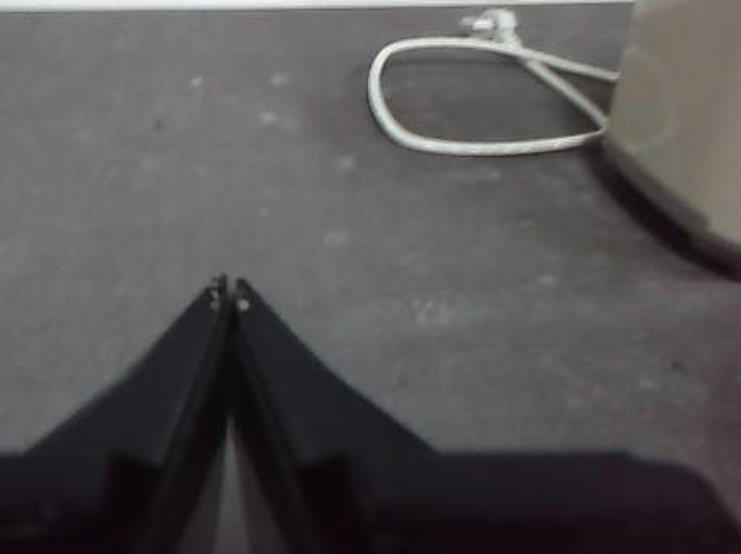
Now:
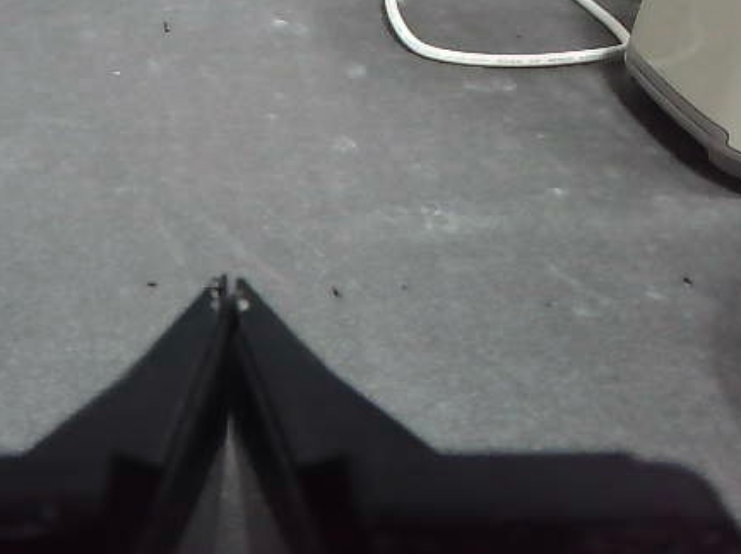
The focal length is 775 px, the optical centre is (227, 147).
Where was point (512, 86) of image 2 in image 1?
[497, 174]
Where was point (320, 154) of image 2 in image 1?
[313, 249]
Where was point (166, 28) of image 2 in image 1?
[159, 126]
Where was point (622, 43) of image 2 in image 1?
[599, 129]
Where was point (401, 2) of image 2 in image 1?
[385, 94]
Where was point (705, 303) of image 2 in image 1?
[697, 390]
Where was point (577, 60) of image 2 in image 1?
[558, 147]
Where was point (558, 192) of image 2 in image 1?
[547, 280]
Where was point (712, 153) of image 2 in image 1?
[694, 238]
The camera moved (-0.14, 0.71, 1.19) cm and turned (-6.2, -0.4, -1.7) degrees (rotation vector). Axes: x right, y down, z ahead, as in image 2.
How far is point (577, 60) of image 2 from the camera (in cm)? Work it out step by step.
In image 1: (558, 147)
Lens distortion: small
Corrected for the turn = (558, 147) rotated by (6.2, 0.4, 1.7) degrees = (567, 73)
Parallax in y = 73 - 60 = 13 px
Pixels from centre = 73 - 147 = -74 px
Depth = (focal length * move down - pixels from centre * move ahead) / parallax = (775 * 0.71 - (-74) * 1.19) / 13 = (550.25 - (-88.06)) / 13 = 638.31 / 13 = 49.1 cm
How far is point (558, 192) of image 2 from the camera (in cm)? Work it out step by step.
In image 1: (547, 280)
Lens distortion: small
Corrected for the turn = (547, 280) rotated by (6.2, 0.4, 1.7) degrees = (546, 205)
Parallax in y = 205 - 192 = 13 px
Pixels from centre = 205 - 147 = 58 px
Depth = (focal length * move down - pixels from centre * move ahead) / parallax = (775 * 0.71 - 58 * 1.19) / 13 = (550.25 - 69.02) / 13 = 481.23 / 13 = 37.0 cm
